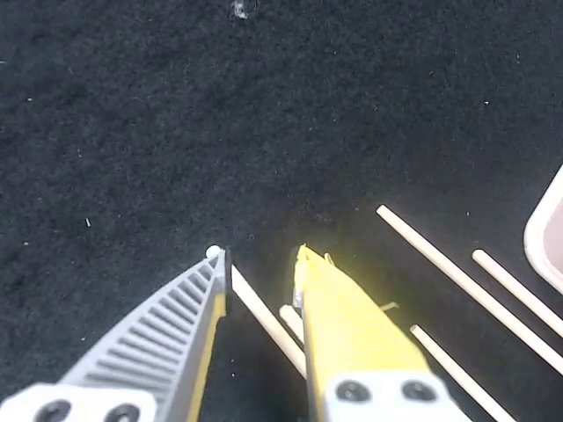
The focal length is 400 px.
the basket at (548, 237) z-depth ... 184mm
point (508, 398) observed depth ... 167mm
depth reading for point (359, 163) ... 182mm
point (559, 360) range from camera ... 172mm
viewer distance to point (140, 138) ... 169mm
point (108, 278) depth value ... 154mm
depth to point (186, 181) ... 168mm
